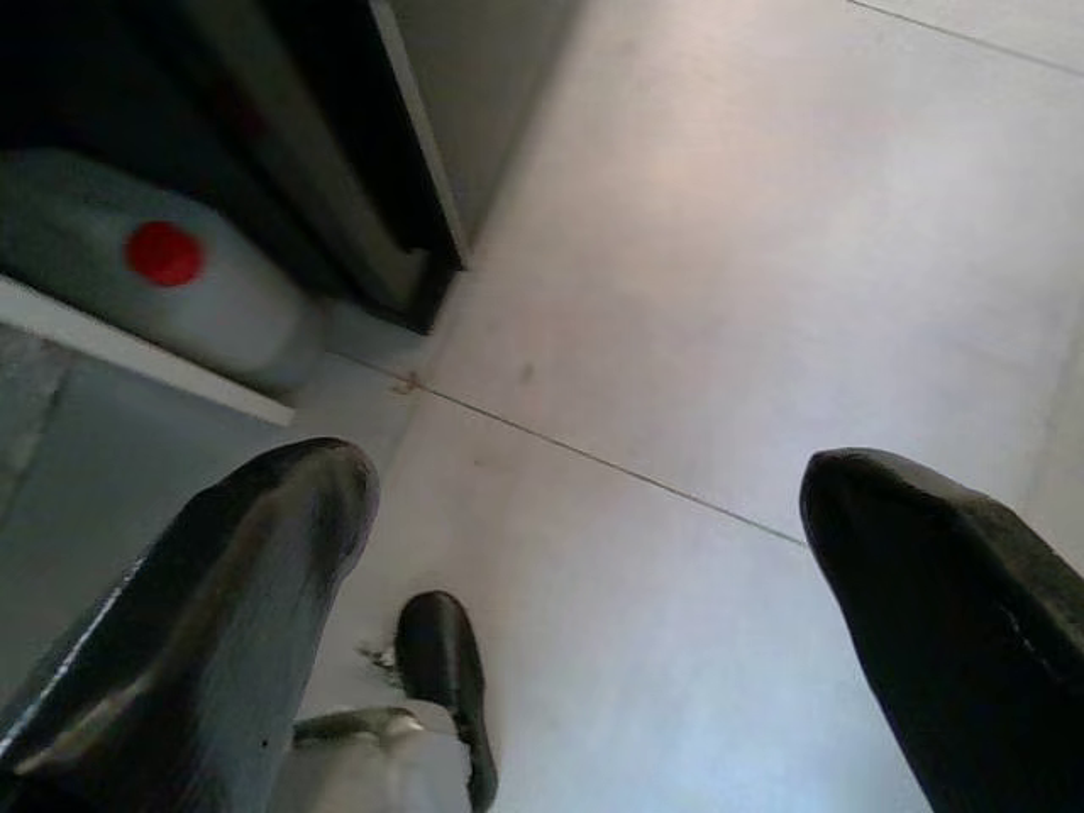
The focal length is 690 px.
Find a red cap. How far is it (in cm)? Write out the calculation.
Location: (163, 253)
Opposite edges: (151, 282), (178, 227)
Size in the image = sqrt((178 - 151)**2 + (282 - 227)**2) = 61 px
Actual size ~ 4.3 cm
Depth = focal length * actual size / size in the image = 690 * 4.3 / 61 = 48.6 cm
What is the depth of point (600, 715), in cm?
64.3
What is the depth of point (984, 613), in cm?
6.4
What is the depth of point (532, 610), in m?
0.66
